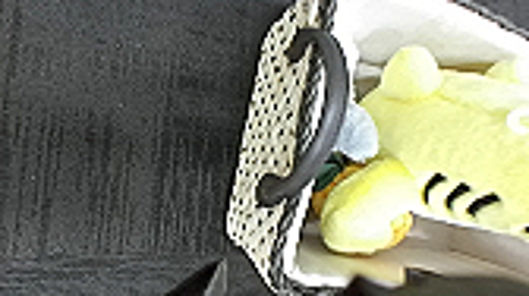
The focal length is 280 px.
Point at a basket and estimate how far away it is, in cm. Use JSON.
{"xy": [272, 143], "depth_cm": 27.4}
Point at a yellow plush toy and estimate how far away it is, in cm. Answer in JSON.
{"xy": [445, 136], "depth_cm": 22.7}
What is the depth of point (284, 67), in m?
0.283
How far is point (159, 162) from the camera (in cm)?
34.2
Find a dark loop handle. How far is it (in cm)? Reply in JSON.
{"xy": [335, 99], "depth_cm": 16.3}
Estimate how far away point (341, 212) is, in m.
0.260
